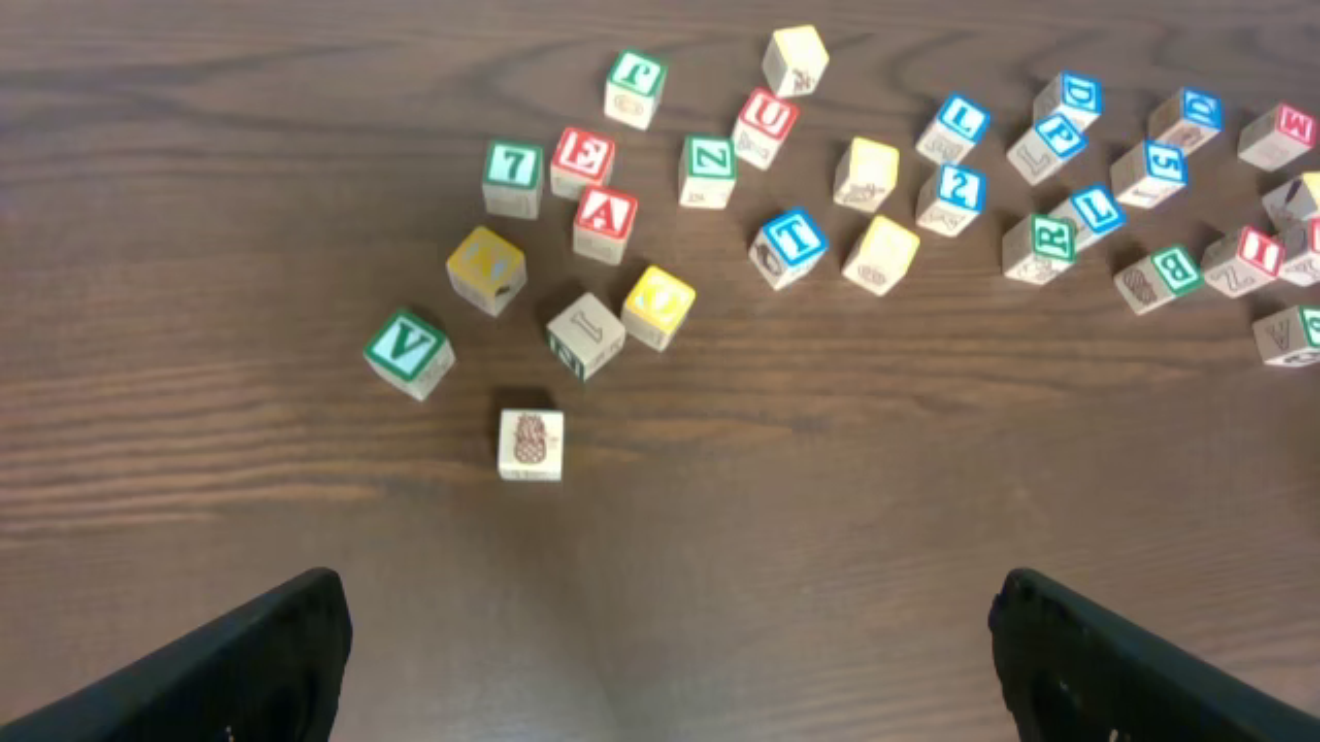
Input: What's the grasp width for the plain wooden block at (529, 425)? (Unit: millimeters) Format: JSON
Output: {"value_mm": 30}
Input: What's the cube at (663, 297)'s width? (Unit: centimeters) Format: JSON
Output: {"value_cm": 3.2}
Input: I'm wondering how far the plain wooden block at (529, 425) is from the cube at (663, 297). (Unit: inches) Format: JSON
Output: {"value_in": 3.9}
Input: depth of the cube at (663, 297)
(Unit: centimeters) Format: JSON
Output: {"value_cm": 36.0}
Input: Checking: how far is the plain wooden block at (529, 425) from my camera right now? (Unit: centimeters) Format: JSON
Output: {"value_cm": 32.7}
